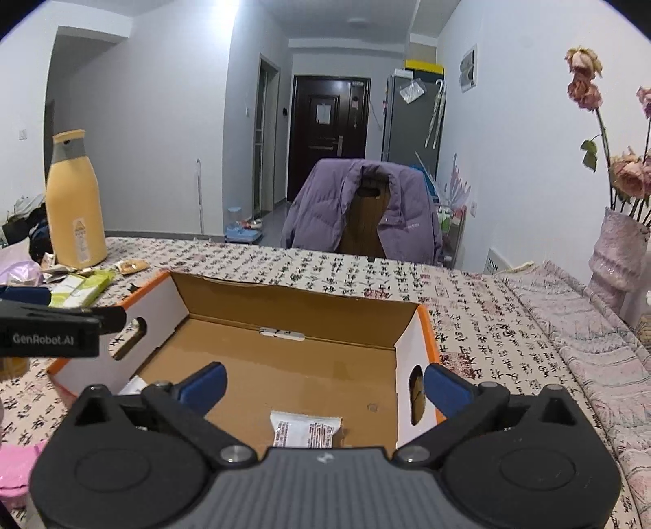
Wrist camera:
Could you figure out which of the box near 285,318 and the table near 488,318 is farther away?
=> the table
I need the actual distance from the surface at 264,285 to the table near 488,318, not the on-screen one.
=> 14.0 inches
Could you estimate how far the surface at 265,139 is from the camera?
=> 135.4 inches
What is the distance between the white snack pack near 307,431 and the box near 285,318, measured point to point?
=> 6.3 inches
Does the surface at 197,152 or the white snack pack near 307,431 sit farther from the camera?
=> the surface at 197,152
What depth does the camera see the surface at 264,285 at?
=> 13.7 inches
